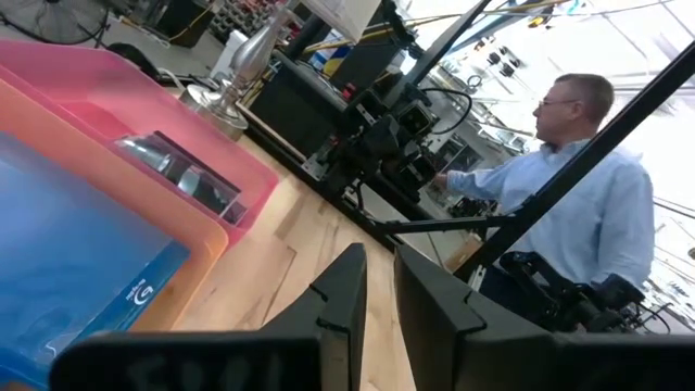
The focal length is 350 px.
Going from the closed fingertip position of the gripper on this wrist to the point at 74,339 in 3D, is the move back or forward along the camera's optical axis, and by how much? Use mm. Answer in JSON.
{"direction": "forward", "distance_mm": 87}

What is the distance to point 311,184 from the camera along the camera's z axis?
808mm

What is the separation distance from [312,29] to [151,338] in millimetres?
1304

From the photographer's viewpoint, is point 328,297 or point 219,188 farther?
point 219,188

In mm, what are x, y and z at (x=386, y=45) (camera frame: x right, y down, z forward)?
(147, -641, 1456)

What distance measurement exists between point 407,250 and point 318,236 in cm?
52.8

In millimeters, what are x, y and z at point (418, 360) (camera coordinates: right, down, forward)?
(16, 38, 82)

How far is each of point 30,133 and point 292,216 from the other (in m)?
0.38

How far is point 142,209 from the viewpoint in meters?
0.30

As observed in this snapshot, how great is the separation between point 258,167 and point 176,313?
10.44 inches

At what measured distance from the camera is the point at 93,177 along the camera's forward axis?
11.44 inches

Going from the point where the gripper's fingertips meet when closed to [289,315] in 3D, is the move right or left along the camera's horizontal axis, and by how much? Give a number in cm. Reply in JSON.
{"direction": "left", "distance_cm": 2.1}

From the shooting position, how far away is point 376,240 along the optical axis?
0.82 metres

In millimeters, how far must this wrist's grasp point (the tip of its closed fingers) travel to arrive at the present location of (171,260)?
236

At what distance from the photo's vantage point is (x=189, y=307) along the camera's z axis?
1.025ft

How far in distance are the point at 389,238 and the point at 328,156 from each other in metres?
0.23

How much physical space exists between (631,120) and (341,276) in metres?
0.76

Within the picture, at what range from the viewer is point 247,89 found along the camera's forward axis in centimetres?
69.1

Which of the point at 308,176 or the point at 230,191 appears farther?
the point at 308,176

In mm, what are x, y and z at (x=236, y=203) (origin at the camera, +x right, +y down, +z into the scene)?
(-148, 6, 454)

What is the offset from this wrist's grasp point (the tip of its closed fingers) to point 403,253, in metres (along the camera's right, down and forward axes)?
(0.005, -0.004, -0.011)

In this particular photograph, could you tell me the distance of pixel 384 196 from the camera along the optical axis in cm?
93.1

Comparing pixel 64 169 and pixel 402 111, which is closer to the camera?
pixel 64 169

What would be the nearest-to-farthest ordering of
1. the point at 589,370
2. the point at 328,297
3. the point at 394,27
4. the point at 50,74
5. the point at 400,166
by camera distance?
the point at 589,370 < the point at 328,297 < the point at 50,74 < the point at 400,166 < the point at 394,27

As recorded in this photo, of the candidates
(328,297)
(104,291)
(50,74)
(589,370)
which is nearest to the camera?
(589,370)

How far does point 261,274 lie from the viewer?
424 millimetres

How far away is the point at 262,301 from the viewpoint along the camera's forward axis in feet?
1.26
